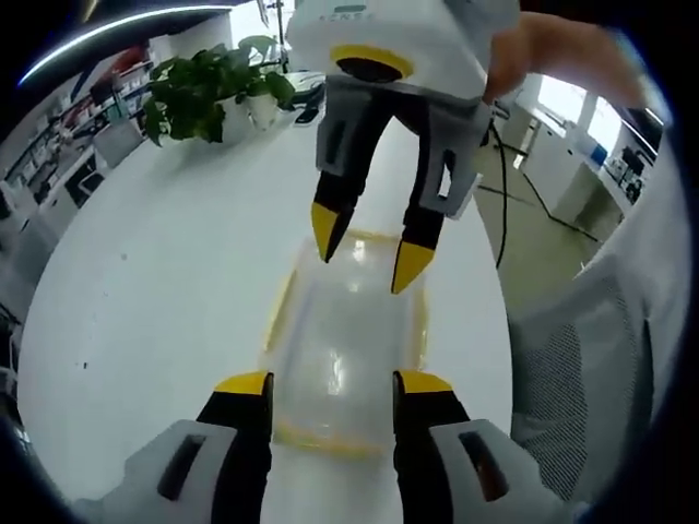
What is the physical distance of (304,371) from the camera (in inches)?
8.22

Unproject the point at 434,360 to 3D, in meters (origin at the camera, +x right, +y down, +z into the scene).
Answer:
(0.093, 0.099, 0.213)

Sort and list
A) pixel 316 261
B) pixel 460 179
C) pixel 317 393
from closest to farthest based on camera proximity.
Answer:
pixel 460 179 < pixel 317 393 < pixel 316 261

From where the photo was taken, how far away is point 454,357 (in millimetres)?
213

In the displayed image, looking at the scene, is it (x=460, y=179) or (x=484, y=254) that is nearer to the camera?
(x=460, y=179)

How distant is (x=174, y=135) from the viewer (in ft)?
1.361

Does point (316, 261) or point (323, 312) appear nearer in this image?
point (323, 312)

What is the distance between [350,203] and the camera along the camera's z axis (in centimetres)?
15.0

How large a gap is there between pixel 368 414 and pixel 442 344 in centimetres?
10.7

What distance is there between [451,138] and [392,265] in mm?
198

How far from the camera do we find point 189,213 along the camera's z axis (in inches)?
13.42

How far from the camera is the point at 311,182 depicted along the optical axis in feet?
1.221

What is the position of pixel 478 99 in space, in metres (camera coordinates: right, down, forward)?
(0.059, -0.072, 0.068)

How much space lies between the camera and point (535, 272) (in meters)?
1.196

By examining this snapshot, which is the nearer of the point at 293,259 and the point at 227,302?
the point at 227,302

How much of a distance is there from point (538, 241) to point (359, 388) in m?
1.946

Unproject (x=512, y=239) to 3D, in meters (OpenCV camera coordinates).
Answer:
(1.225, -0.186, 1.347)

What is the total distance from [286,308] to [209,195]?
0.284 meters

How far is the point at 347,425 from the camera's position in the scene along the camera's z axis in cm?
17.8

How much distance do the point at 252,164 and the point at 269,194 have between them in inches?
4.97

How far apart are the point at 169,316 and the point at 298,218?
0.228m

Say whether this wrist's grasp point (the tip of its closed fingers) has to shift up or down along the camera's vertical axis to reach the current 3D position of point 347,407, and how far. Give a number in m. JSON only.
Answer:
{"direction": "down", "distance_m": 0.084}

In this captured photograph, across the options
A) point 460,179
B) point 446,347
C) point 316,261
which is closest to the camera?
point 460,179

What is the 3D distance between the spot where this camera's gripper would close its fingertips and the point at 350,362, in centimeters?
10.1

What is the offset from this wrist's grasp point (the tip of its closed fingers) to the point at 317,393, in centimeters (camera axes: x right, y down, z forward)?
(-2.3, 7.2, 7.2)

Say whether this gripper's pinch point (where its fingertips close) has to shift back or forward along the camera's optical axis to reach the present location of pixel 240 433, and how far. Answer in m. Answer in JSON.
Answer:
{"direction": "back", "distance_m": 0.070}

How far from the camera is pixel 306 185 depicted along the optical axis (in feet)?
1.211
